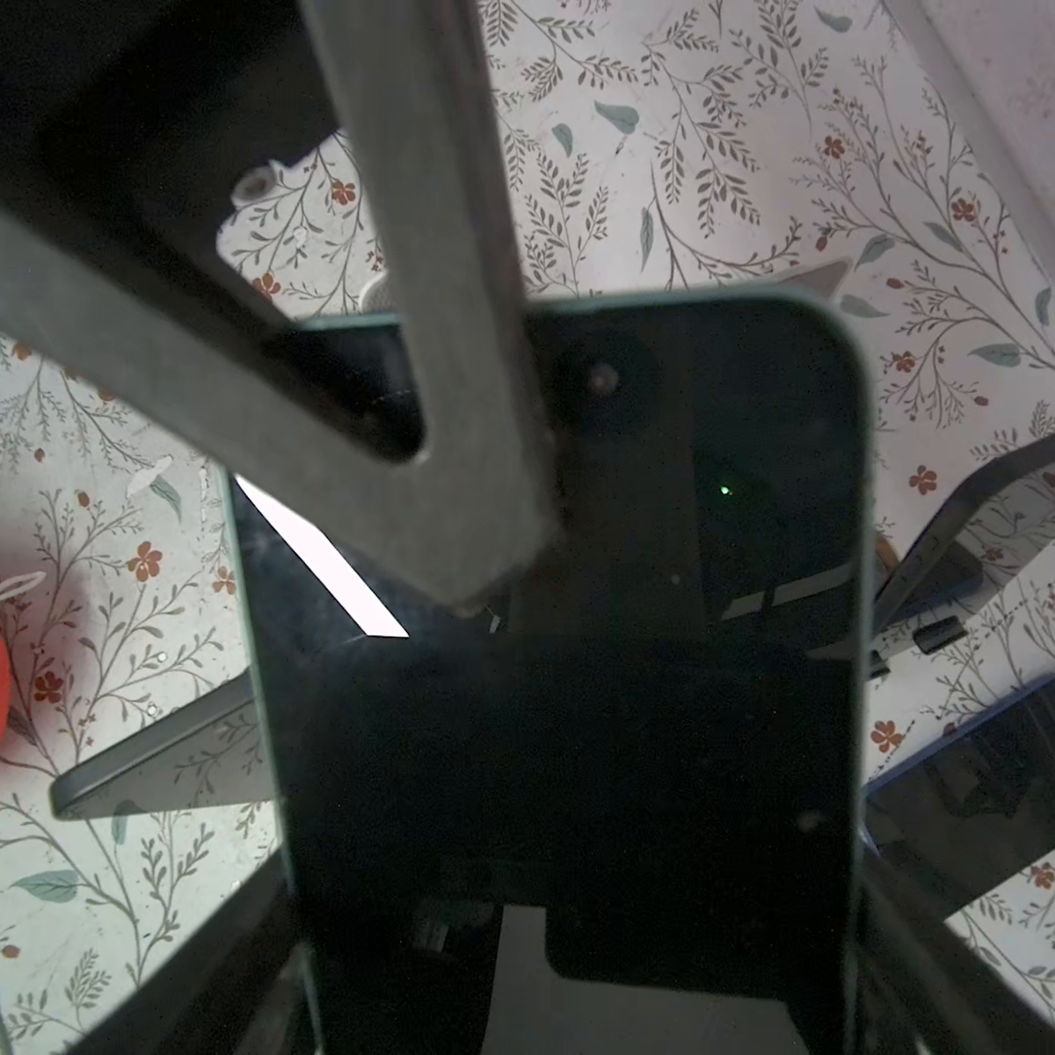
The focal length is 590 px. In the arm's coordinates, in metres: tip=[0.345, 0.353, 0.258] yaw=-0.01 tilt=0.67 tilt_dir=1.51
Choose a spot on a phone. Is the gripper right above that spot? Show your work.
Phone: at (650, 684)
Spot straight below the gripper: (568, 847)
Offset right in the image ≈ 0.008 m
Offset up in the image ≈ 0.026 m
Image right, in the arm's axes = (cos(yaw), sin(yaw)) = (cos(-0.01), sin(-0.01)) = (1.000, -0.010)
Image up, in the arm's axes = (-sin(yaw), cos(yaw)) = (0.010, 1.000)
Move = offset right * image right + offset up * image up = 0.008 * (1.000, -0.010) + 0.026 * (0.010, 1.000) = (0.008, 0.026) m
Target = tip + move = (0.345, 0.353) + (0.008, 0.026) = (0.353, 0.379) m
Length of the move = sqrt(0.008^2 + 0.026^2) = 0.027 m
Lined up (within 0.02 m)? 0.027 >= 0.02, so no
